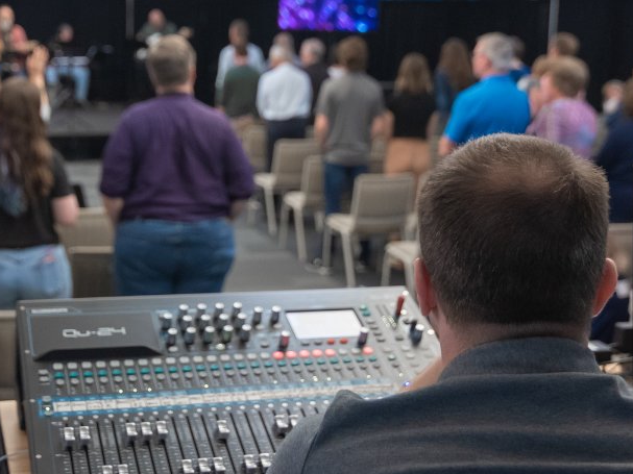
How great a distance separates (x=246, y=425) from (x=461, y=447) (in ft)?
1.86

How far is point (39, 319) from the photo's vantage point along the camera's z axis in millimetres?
1662

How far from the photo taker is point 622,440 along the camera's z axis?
1048 millimetres

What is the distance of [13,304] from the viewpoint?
3.51 metres

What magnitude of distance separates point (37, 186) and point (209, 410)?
207cm

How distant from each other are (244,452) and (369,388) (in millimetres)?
295

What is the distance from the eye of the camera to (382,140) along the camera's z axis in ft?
28.5

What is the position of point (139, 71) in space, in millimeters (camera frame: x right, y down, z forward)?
(-2657, -2479, 14613)

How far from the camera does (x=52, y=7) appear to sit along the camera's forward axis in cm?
1528

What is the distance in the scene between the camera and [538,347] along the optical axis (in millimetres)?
1075

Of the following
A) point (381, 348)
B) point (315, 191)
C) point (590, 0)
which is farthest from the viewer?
point (590, 0)

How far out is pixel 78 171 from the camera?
10.6m

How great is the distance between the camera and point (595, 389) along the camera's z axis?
1.06 meters

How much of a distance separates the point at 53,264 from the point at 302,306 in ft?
6.29

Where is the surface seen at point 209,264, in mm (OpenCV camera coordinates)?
(-404, 98, 3705)

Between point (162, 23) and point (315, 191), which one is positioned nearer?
point (315, 191)

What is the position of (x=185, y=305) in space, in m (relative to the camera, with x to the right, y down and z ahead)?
(-0.23, 0.12, 1.76)

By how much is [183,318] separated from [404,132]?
5.24 metres

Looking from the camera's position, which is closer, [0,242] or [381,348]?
[381,348]

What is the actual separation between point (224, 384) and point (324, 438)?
570 mm

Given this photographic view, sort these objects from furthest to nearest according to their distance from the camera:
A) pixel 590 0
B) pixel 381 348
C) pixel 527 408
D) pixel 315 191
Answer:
1. pixel 590 0
2. pixel 315 191
3. pixel 381 348
4. pixel 527 408

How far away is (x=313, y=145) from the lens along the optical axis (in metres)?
7.75

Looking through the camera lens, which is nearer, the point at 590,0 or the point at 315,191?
the point at 315,191
